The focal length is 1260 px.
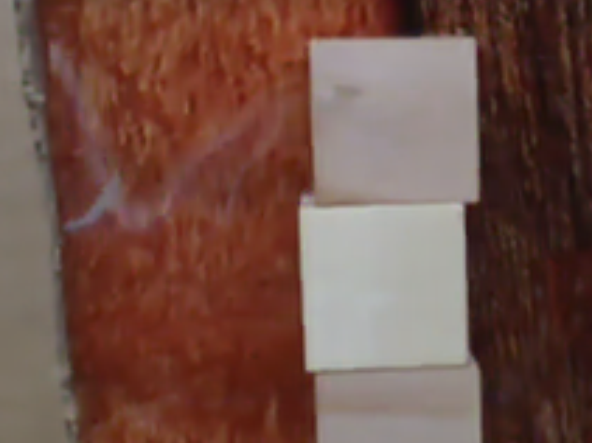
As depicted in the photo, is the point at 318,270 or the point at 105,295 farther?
the point at 105,295

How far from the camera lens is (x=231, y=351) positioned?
0.258 metres

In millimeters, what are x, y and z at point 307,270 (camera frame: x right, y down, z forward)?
(2, 9, 225)

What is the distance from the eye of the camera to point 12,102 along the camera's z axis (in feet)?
0.809

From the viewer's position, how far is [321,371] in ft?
0.750

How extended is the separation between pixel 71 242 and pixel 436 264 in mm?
76

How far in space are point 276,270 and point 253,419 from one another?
1.22 inches

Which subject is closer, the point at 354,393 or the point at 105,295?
the point at 354,393

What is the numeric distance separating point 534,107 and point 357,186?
0.049 metres

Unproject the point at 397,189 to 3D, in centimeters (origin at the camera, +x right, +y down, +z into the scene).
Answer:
(1.8, -0.6, 22.4)

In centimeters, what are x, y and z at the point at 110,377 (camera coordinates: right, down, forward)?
(-3.7, 3.1, 25.9)

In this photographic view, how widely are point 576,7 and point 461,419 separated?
0.085 metres

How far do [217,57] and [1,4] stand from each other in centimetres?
4.2

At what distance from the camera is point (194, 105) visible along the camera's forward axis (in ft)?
0.827

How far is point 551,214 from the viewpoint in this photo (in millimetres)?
253

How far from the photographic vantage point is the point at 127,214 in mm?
255

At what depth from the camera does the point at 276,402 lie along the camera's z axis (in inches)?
10.21

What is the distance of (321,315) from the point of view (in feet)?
0.743

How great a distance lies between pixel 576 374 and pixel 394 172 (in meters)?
0.067

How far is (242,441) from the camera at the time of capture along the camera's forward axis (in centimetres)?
26.1
